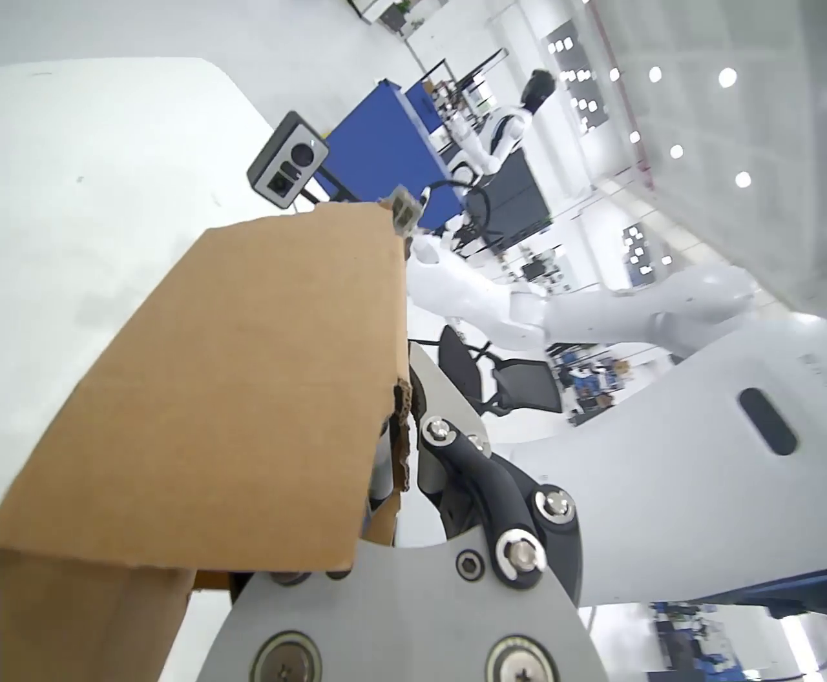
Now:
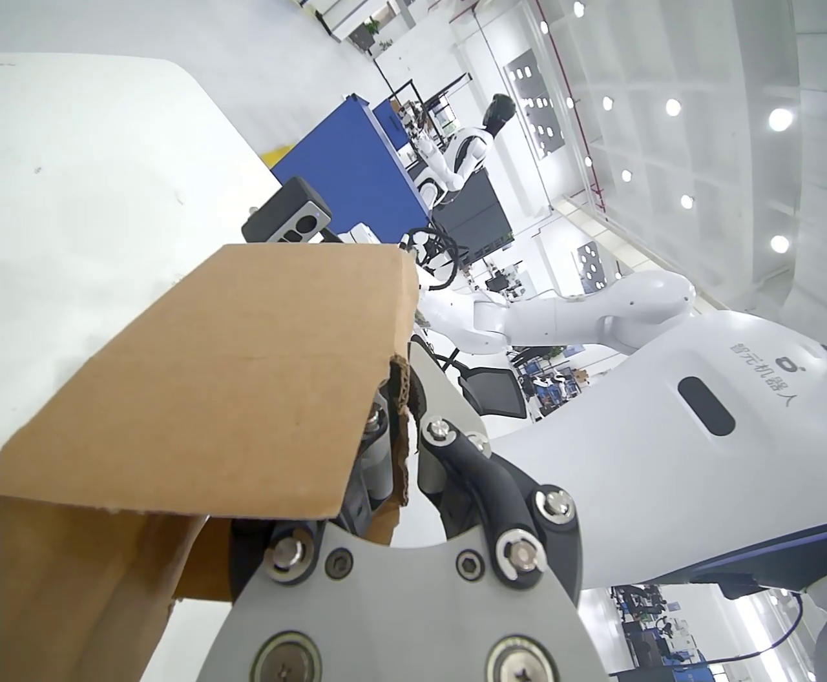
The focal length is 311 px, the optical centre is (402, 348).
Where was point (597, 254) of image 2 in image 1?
[644, 237]
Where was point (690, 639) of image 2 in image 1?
[726, 642]
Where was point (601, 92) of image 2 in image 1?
[648, 62]
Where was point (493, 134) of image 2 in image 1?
[532, 112]
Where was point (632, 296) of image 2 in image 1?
[688, 292]
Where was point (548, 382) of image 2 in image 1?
[586, 373]
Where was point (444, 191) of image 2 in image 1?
[479, 175]
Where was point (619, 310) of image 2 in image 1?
[672, 307]
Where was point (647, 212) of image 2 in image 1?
[700, 191]
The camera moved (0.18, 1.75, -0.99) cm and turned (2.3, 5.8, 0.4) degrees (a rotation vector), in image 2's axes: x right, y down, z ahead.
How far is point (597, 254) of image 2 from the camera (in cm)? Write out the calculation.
Same point in image 1: (644, 237)
Lens distortion: too large to triangulate
Estimated depth: about 577.6 cm
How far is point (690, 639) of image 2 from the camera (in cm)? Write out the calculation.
Same point in image 1: (726, 642)
Lens distortion: too large to triangulate
Estimated depth: about 351.8 cm
